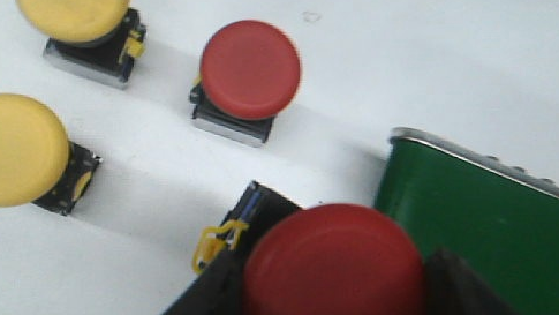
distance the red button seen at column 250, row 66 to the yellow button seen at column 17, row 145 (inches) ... 3.3
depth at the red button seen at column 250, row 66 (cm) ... 21.2
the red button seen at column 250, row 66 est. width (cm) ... 3.7
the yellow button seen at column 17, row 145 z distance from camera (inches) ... 7.5
